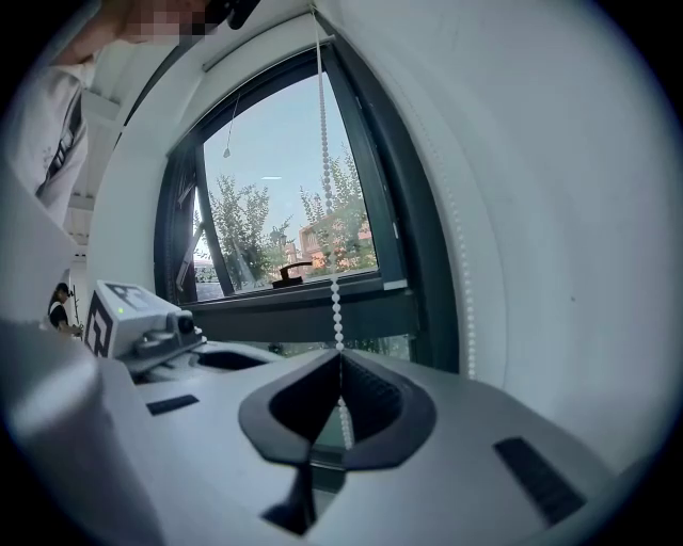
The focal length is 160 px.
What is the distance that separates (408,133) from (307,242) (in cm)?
39.0

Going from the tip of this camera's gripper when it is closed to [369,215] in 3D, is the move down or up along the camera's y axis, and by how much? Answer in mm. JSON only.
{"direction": "up", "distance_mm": 132}

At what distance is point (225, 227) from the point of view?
564 millimetres

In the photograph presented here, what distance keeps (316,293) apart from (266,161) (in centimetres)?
52.0

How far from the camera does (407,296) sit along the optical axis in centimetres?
22.8

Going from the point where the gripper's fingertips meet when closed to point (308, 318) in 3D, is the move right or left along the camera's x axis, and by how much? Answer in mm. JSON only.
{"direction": "left", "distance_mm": 49}

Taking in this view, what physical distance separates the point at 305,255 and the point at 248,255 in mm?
249

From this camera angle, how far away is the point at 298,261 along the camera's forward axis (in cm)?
51.5

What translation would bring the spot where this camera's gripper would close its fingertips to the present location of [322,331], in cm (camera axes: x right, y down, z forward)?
(-2.5, 4.8, 15.0)

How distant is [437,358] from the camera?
0.166 metres

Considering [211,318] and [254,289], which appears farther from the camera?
[254,289]

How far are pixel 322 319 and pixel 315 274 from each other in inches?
10.55

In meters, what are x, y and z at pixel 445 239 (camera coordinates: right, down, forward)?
(0.119, -0.035, 0.167)

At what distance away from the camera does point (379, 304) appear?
0.237 metres

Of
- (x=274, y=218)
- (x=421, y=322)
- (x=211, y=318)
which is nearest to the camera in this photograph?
(x=421, y=322)

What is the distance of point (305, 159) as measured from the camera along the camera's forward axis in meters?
0.435

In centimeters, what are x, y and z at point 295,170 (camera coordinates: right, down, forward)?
(-14.9, -31.6, 45.2)

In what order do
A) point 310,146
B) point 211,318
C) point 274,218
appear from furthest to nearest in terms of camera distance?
1. point 274,218
2. point 310,146
3. point 211,318

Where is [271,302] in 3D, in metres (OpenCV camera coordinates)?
(-0.123, 0.057, 0.266)

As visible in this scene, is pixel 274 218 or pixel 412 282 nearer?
pixel 412 282

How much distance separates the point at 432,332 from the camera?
0.169m

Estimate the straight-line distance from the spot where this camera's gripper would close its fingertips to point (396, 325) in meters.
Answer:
0.157

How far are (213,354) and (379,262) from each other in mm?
218

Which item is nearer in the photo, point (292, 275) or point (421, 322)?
point (421, 322)

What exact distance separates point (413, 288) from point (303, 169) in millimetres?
463

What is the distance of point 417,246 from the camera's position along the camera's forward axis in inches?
7.04

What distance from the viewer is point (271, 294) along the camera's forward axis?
0.270 m
